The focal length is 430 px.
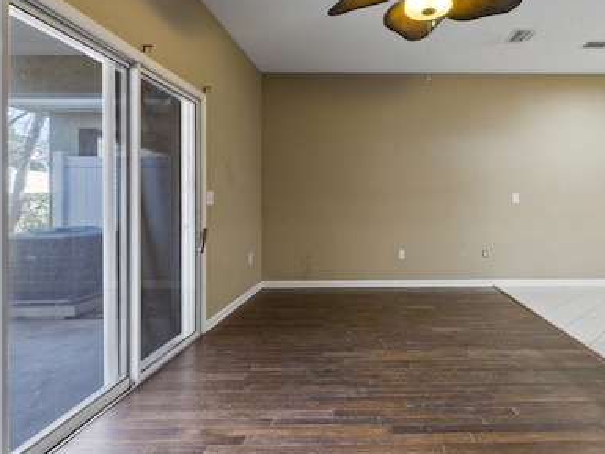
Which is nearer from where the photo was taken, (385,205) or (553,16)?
(553,16)

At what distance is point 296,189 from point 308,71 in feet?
4.85

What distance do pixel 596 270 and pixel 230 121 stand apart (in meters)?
4.74

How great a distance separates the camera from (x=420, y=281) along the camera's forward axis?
5.36 m

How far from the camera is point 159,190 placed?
3277 millimetres

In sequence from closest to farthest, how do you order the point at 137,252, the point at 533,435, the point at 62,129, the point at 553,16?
the point at 533,435
the point at 62,129
the point at 137,252
the point at 553,16

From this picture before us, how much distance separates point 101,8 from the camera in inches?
93.0

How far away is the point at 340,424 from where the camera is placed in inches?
84.6

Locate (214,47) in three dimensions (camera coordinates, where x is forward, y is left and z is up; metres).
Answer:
(3.91, 0.73, 1.57)

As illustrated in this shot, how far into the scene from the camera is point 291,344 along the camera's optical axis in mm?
3382

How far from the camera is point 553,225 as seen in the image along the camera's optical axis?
16.6 feet

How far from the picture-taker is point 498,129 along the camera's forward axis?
511 cm

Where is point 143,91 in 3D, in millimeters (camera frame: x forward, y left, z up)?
(2965, 981, 873)

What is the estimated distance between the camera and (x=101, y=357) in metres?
2.67

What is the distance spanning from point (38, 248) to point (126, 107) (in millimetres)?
942

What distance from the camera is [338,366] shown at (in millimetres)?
2877

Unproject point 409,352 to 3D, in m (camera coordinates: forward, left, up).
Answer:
(3.03, -0.77, -0.89)

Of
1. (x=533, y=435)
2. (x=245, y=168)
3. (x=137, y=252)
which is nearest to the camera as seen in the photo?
(x=533, y=435)

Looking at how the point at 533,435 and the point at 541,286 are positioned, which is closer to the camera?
the point at 533,435

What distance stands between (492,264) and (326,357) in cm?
313

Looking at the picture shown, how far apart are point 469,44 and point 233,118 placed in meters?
2.51

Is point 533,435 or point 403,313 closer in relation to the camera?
point 533,435

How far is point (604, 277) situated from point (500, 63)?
3004 millimetres
